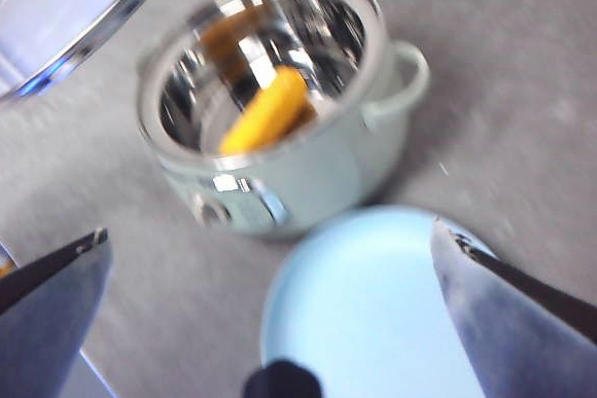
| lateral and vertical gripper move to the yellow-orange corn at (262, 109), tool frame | 12 millimeters to the left, then 50 millimeters down |
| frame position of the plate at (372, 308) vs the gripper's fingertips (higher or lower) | lower |
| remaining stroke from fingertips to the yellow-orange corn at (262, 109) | 311 millimeters |
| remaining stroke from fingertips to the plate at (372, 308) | 191 millimeters |
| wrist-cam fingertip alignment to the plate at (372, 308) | 79 millimeters to the right, then 183 millimeters down |
